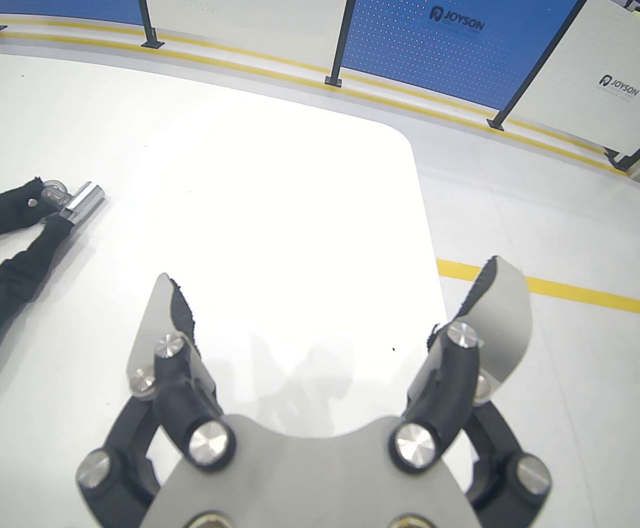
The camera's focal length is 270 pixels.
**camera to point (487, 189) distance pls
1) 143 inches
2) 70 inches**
2) 70 inches

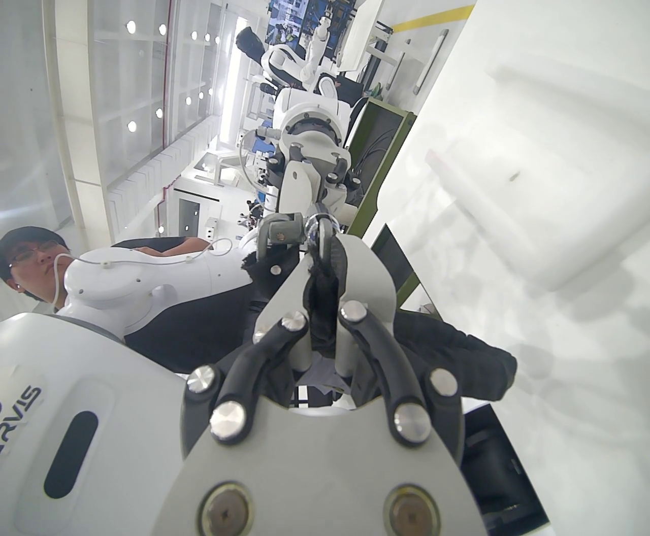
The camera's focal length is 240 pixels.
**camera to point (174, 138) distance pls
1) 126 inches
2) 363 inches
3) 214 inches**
3) 214 inches

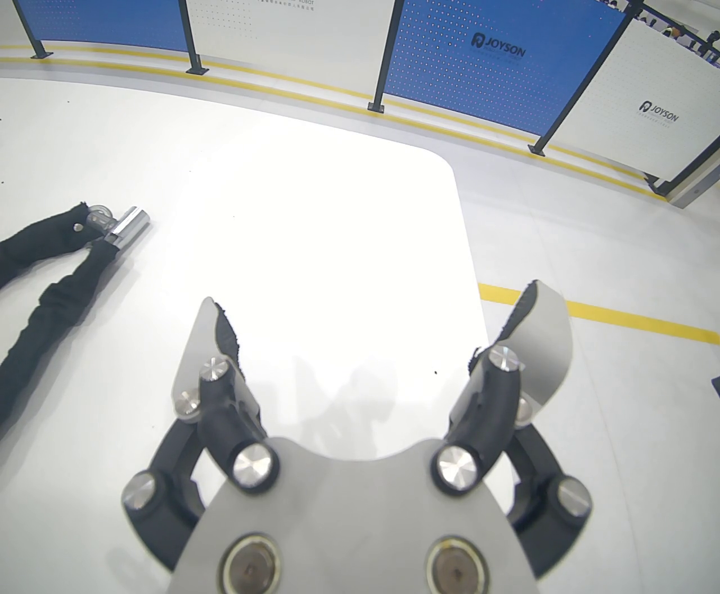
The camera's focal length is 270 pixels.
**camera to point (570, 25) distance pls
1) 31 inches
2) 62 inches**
2) 62 inches

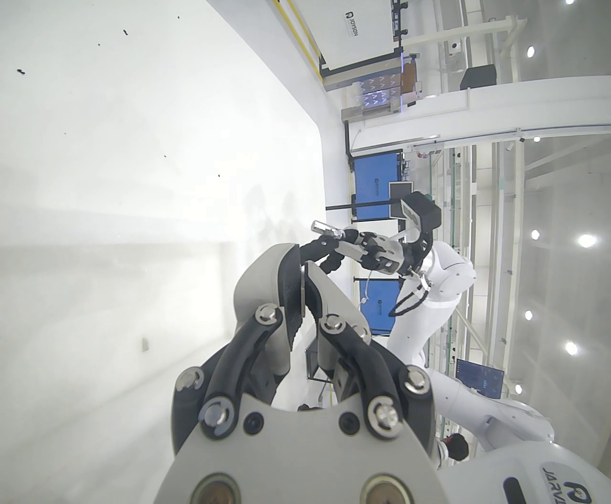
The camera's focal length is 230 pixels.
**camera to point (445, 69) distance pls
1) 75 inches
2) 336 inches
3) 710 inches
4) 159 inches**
4) 159 inches

